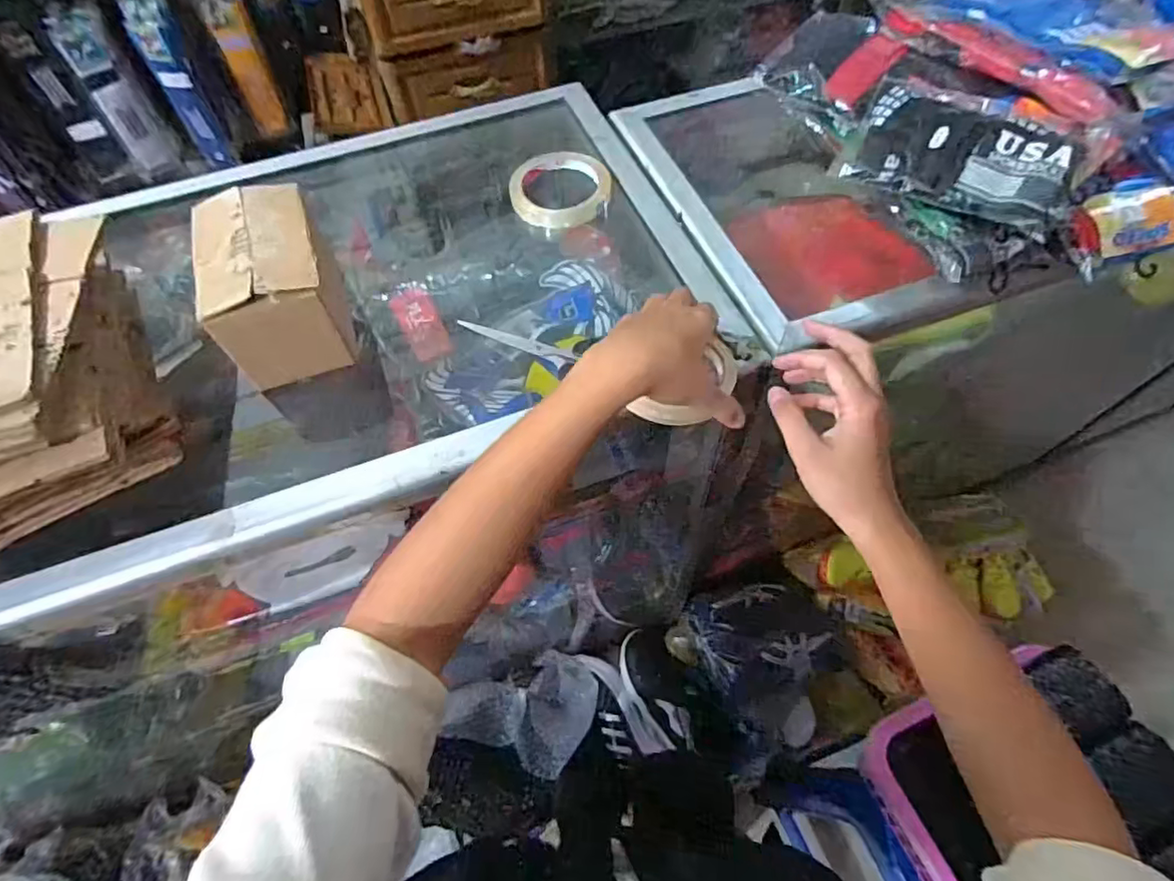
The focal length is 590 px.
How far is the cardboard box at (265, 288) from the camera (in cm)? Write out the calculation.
Opposite edges: (237, 187), (294, 383)
Real size ≈ 16.1 cm
Size in the image = √((294 - 237)² + (383 - 187)²) = 204 px
Depth = focal length · real size / size in the image = 590 · 16.1 / 204 = 46.6 cm
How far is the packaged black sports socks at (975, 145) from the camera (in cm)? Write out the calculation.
Opposite edges: (857, 124), (1076, 183)
Real size ≈ 19.3 cm
Size in the image = √((1076 - 857)² + (183 - 124)²) = 227 px
Depth = focal length · real size / size in the image = 590 · 19.3 / 227 = 50.2 cm
